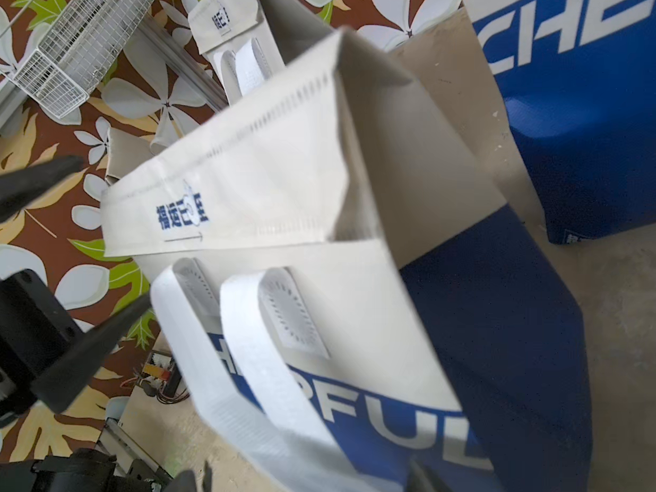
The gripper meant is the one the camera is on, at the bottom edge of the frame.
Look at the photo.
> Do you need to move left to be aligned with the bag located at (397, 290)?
no
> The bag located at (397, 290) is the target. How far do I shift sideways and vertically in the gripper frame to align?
right by 0.022 m, up by 0.049 m
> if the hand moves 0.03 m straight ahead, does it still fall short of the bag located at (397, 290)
no
